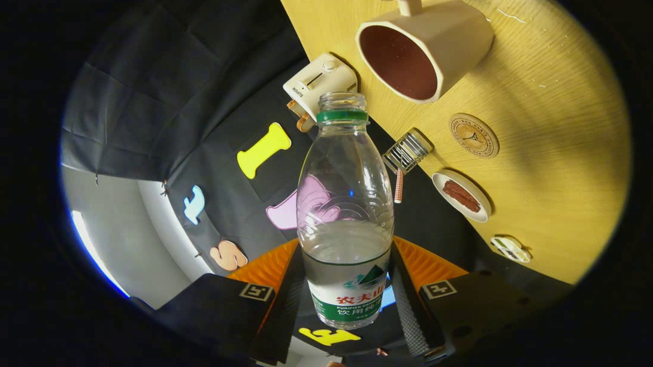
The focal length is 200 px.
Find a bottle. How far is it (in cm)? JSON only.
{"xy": [345, 211], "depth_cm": 9.8}
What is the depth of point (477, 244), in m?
0.59
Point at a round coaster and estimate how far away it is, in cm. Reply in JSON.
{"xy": [474, 135], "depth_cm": 26.4}
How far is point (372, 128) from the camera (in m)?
0.71
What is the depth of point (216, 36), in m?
0.50
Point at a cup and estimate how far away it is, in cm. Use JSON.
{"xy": [425, 46], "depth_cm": 7.9}
